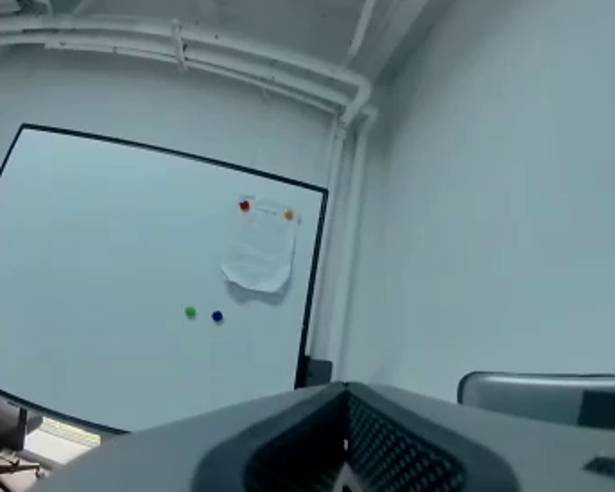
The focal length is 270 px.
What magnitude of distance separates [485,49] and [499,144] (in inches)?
24.95

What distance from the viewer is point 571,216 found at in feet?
2.060

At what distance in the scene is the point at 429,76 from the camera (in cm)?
157.4

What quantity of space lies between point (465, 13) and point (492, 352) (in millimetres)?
1980

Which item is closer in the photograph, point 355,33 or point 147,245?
point 147,245

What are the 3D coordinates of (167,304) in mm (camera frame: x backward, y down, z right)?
(-743, 166, -406)

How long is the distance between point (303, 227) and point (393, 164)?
1.269 meters

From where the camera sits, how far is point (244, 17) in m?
1.827

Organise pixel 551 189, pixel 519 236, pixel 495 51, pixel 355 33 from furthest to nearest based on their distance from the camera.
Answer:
pixel 355 33 → pixel 495 51 → pixel 519 236 → pixel 551 189

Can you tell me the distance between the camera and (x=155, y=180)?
2.631 feet

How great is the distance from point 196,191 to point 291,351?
0.578 metres

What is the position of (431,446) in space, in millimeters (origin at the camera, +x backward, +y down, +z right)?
(-58, 55, 32)

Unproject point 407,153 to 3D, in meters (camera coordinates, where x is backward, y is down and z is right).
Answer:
(-1.701, -0.633, 0.670)

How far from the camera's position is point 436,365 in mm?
1087

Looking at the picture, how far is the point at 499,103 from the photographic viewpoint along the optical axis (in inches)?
38.24

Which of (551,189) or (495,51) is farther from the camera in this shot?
(495,51)

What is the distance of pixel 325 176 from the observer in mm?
1887

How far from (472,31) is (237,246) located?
176.0 centimetres

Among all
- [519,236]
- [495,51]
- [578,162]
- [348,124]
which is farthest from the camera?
[348,124]

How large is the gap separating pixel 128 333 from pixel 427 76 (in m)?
2.158

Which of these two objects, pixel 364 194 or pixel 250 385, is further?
pixel 364 194

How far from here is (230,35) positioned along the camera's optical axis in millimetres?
1459

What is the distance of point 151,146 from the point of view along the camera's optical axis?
2.691 feet
